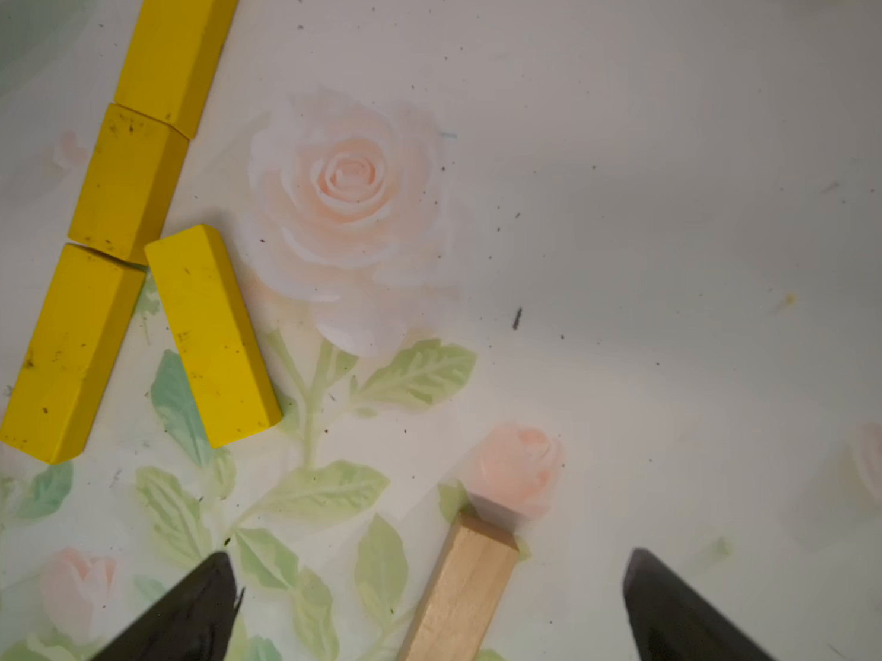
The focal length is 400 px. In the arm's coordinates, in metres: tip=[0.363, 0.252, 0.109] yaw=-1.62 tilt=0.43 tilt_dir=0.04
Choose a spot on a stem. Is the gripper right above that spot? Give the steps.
Stem: at (397, 625)
Going straight down, the gripper lands at: (438, 442)
Offset right in the picture ≈ -0.019 m
Offset up in the picture ≈ -0.087 m
Picture right, in the arm's axes = (cos(yaw), sin(yaw)) = (cos(-1.62), sin(-1.62)) = (-0.049, -0.999)
Picture up, in the arm's axes = (-sin(yaw), cos(yaw)) = (0.999, -0.049)
Move = offset right · picture right + offset up · picture up = -0.019 · (-0.049, -0.999) + (-0.087) · (0.999, -0.049) = (-0.086, 0.023) m
Target = tip + move = (0.363, 0.252) + (-0.086, 0.023) = (0.277, 0.275) m
Length of the move = √((-0.086)² + 0.023²) = 0.089 m
Lined up (within 0.02 m)? 0.089 ≥ 0.02, so no
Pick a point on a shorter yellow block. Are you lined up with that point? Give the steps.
Shorter yellow block: at (139, 150)
Going straight down, the gripper lands at: (438, 442)
Offset right in the picture ≈ -0.135 m
Offset up in the picture ≈ 0.124 m
Picture right, in the arm's axes = (cos(yaw), sin(yaw)) = (cos(-1.62), sin(-1.62)) = (-0.049, -0.999)
Picture up, in the arm's axes = (-sin(yaw), cos(yaw)) = (0.999, -0.049)
Move = offset right · picture right + offset up · picture up = -0.135 · (-0.049, -0.999) + 0.124 · (0.999, -0.049) = (0.130, 0.129) m
Target = tip + move = (0.363, 0.252) + (0.130, 0.129) = (0.493, 0.381) m
Length of the move = √(0.130² + 0.129²) = 0.183 m
Lined up (within 0.02 m)? 0.183 ≥ 0.02, so no
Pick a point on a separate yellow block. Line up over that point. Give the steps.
Separate yellow block: at (96, 286)
Going straight down, the gripper lands at: (438, 442)
Offset right in the picture ≈ -0.154 m
Offset up in the picture ≈ 0.068 m
Picture right, in the arm's axes = (cos(yaw), sin(yaw)) = (cos(-1.62), sin(-1.62)) = (-0.049, -0.999)
Picture up, in the arm's axes = (-sin(yaw), cos(yaw)) = (0.999, -0.049)
Move = offset right · picture right + offset up · picture up = -0.154 · (-0.049, -0.999) + 0.068 · (0.999, -0.049) = (0.075, 0.151) m
Target = tip + move = (0.363, 0.252) + (0.075, 0.151) = (0.438, 0.403) m
Length of the move = √(0.075² + 0.151²) = 0.169 m
Lined up before the move (within 0.02 m)? 0.169 ≥ 0.02, so no
